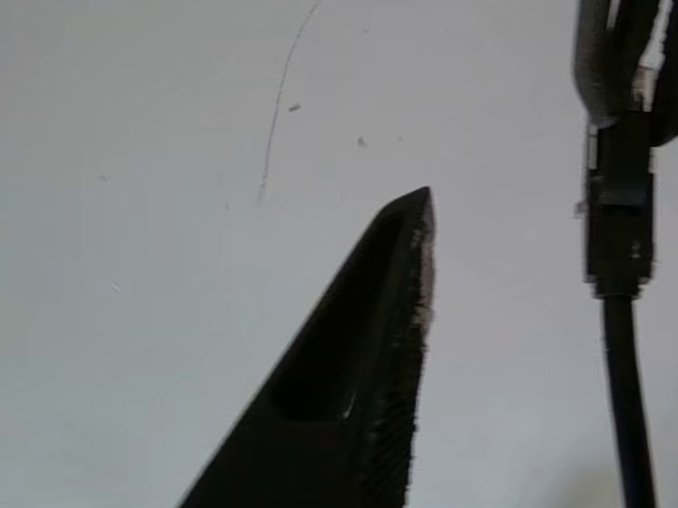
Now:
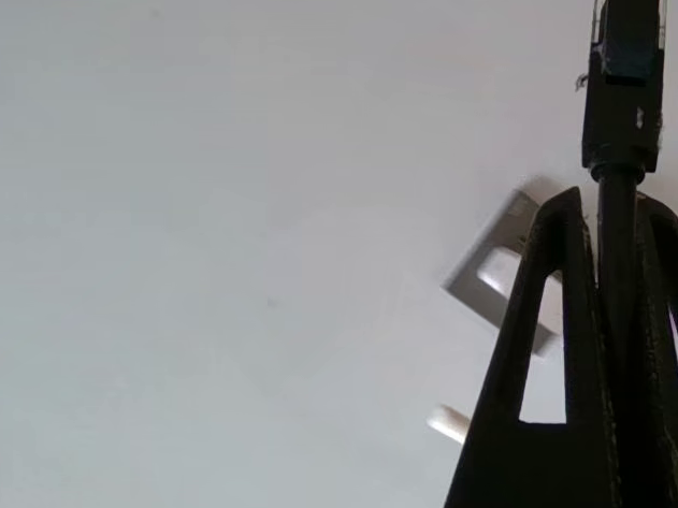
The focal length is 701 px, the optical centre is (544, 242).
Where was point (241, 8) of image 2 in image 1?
out of view
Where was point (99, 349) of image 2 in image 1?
out of view
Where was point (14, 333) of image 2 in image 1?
out of view
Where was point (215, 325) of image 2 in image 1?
out of view
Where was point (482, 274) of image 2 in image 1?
out of view
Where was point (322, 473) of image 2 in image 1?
out of view
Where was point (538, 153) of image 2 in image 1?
out of view
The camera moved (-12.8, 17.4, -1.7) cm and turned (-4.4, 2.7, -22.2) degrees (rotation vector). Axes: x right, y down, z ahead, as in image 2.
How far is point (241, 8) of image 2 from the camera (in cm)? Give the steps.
Match in image 1: out of view, so can't triangulate
Depth by eye: about 42.3 cm
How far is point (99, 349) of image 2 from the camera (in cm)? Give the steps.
Match in image 1: out of view, so can't triangulate
Depth by eye: about 42.5 cm
